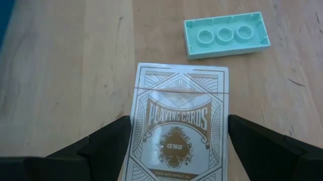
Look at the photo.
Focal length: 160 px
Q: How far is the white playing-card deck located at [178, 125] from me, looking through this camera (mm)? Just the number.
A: 108
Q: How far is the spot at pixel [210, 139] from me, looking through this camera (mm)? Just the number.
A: 104
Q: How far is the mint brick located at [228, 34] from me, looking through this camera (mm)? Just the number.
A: 134
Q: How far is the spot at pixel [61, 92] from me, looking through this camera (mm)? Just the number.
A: 137
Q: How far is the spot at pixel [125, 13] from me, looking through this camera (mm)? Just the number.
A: 152
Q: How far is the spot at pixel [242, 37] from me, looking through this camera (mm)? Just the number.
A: 128
